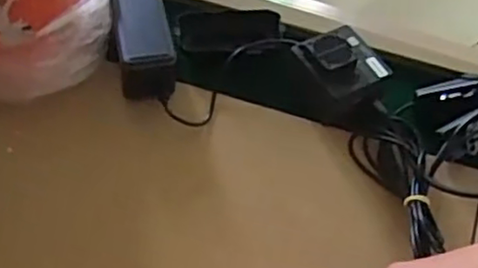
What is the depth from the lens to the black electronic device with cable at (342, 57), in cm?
59.6
